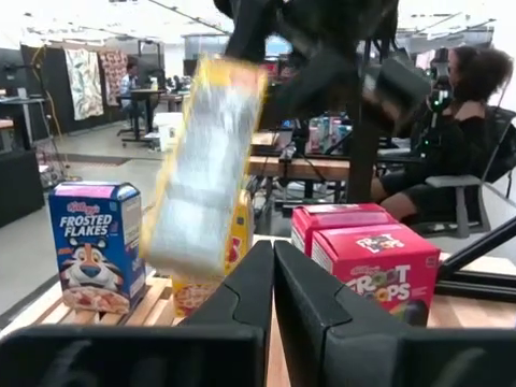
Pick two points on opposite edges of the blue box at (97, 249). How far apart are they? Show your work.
Actual size ≈ 13.1 cm
Edge pixels: (93, 182), (101, 312)
Size in the image = sqrt((101 - 93)^2 + (312 - 182)^2) = 130 px
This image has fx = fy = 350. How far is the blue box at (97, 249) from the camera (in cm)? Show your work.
Distance = focal length * actual size / size in the image = 350 * 13.1 / 130 = 35.3 cm
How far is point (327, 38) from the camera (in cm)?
24.0
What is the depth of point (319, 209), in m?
0.282
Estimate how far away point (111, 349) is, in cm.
3.5
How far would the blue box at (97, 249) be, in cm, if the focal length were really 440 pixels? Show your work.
Distance = focal length * actual size / size in the image = 440 * 13.1 / 130 = 44.3 cm
